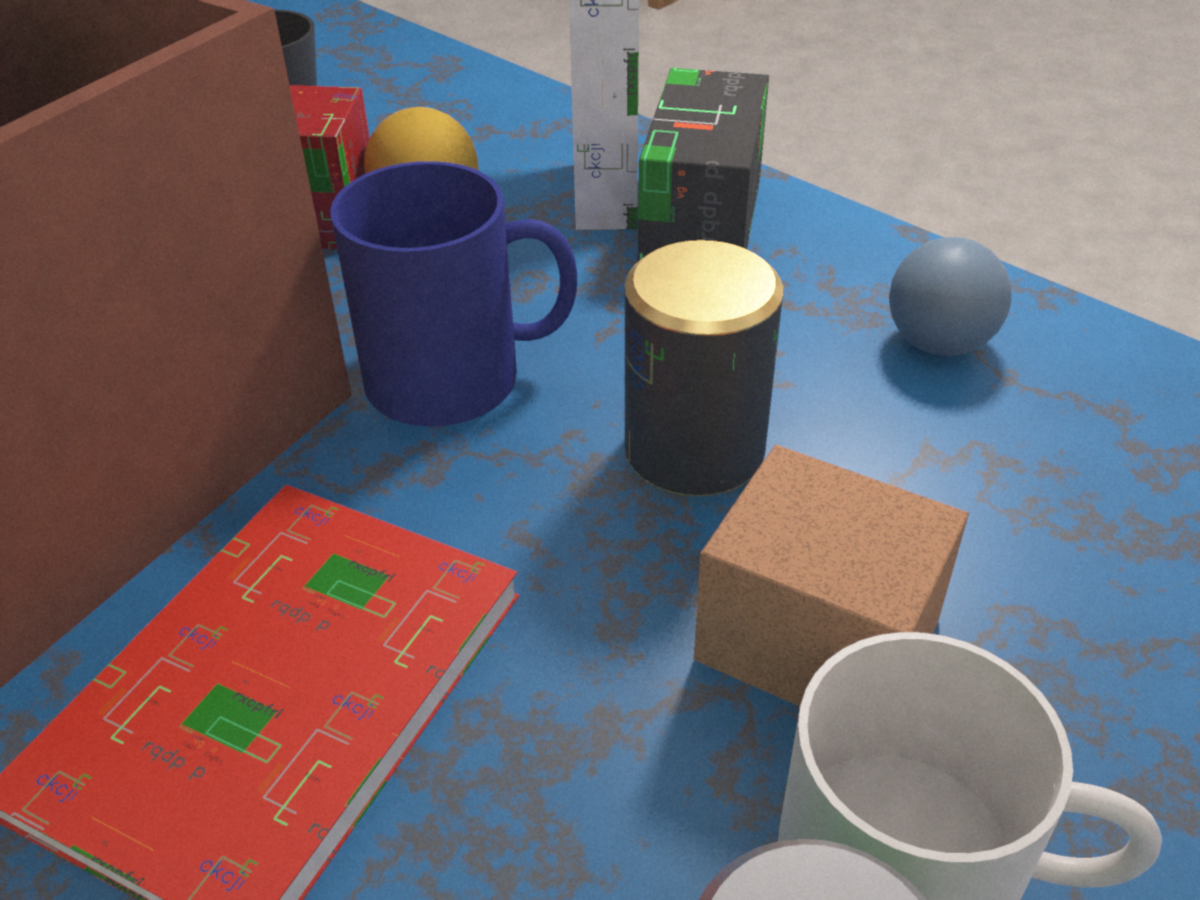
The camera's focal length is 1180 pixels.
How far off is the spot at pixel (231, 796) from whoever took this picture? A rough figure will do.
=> 458 mm.
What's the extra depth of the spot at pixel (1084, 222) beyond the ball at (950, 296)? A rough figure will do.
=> 1616 mm.
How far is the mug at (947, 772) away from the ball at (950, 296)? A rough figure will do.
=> 272 mm.
